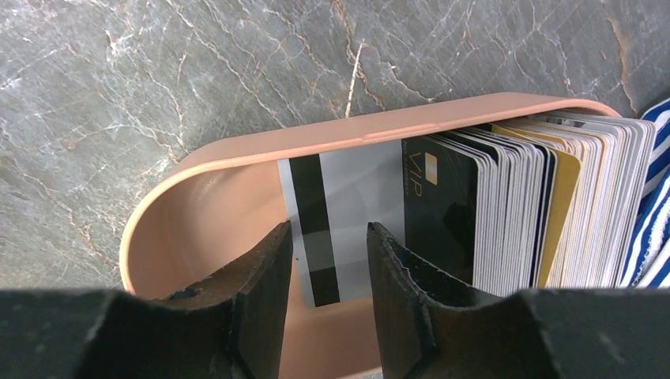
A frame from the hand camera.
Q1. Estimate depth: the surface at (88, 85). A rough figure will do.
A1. The depth is 12 cm.

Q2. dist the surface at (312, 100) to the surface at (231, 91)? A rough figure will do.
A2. Somewhere around 3 cm.

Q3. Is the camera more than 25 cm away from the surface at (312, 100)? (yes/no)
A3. no

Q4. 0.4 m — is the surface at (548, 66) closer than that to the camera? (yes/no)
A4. yes

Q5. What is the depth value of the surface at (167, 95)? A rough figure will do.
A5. Looks like 13 cm.

